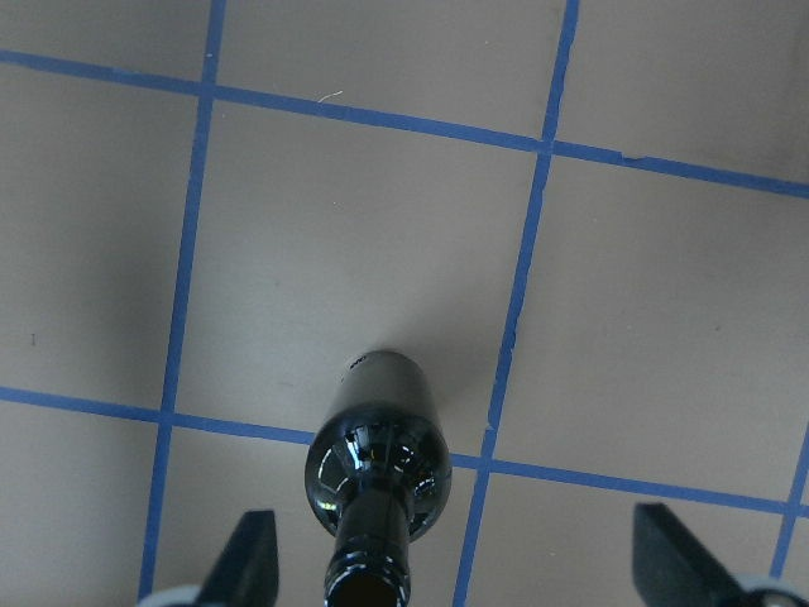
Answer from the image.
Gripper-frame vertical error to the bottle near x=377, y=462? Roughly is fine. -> Down 0.02 m.
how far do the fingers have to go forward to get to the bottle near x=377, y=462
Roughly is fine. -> Approx. 0.10 m.
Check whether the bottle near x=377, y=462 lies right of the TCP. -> Nope
